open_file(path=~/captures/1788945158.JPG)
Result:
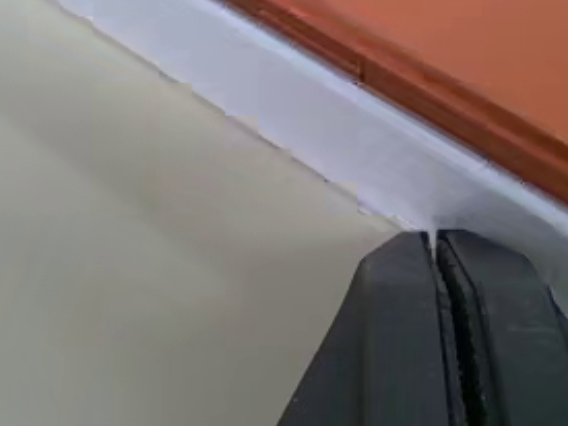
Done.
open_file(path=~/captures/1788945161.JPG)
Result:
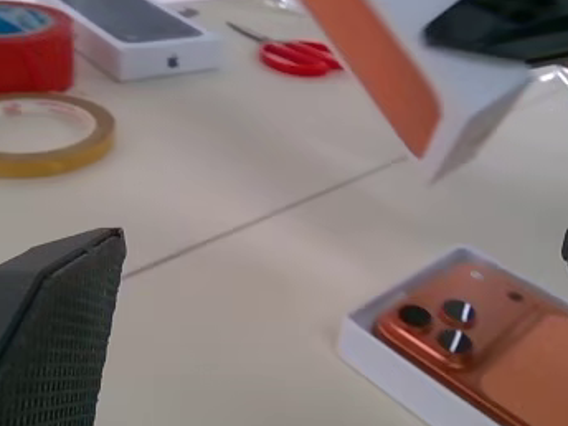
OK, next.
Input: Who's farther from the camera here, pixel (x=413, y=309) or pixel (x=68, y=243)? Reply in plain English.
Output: Seen from the camera, of pixel (x=413, y=309) and pixel (x=68, y=243) the further one is pixel (x=413, y=309).
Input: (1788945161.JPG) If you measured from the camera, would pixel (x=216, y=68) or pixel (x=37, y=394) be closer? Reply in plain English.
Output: Of pixel (x=216, y=68) and pixel (x=37, y=394), the one in front from the camera's view is pixel (x=37, y=394).
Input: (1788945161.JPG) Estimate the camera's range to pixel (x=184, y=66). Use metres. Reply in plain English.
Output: Pixel (x=184, y=66) is at a depth of 0.542m.
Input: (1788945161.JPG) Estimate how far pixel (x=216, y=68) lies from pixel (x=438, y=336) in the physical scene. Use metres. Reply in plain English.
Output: Going straight from pixel (x=438, y=336) to pixel (x=216, y=68) covers 0.374m.
